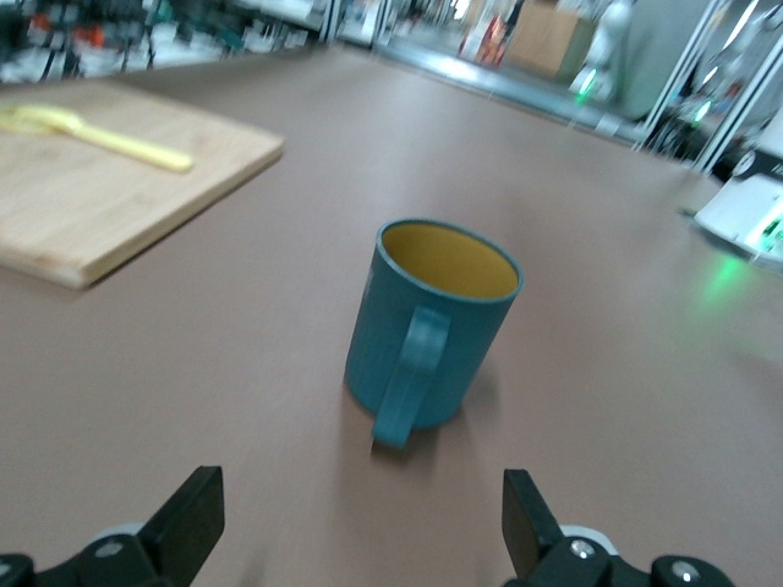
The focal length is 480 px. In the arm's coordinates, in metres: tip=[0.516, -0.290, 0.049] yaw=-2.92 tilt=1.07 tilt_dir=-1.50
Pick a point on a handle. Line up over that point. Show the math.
Handle: at (409, 385)
Going straight down, the gripper lands at: (334, 565)
Gap right in the image ≈ 0.020 m
Gap up in the image ≈ 0.059 m
Image right, in the arm's axes = (cos(yaw), sin(yaw)) = (cos(-2.92), sin(-2.92)) = (-0.976, -0.220)
Image up, in the arm's axes = (-sin(yaw), cos(yaw)) = (0.220, -0.976)
Move = gap right · image right + gap up · image up = 0.020 · (-0.976, -0.220) + 0.059 · (0.220, -0.976) = (-0.007, -0.062) m
Goal = tip + move = (0.516, -0.290) + (-0.007, -0.062) = (0.509, -0.352) m
Length of the move = √((-0.007)² + (-0.062)²) = 0.062 m
Lined up before the move (within 0.02 m)? 0.062 ≥ 0.02, so no
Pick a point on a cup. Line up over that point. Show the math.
Cup: at (425, 343)
Going straight down, the gripper lands at: (334, 565)
Gap right in the image ≈ 0.021 m
Gap up in the image ≈ 0.062 m
Image right, in the arm's axes = (cos(yaw), sin(yaw)) = (cos(-2.92), sin(-2.92)) = (-0.976, -0.220)
Image up, in the arm's axes = (-sin(yaw), cos(yaw)) = (0.220, -0.976)
Move = gap right · image right + gap up · image up = 0.021 · (-0.976, -0.220) + 0.062 · (0.220, -0.976) = (-0.007, -0.065) m
Goal = tip + move = (0.516, -0.290) + (-0.007, -0.065) = (0.509, -0.355) m
Length of the move = √((-0.007)² + (-0.065)²) = 0.065 m
Lined up before the move (within 0.02 m)? 0.065 ≥ 0.02, so no
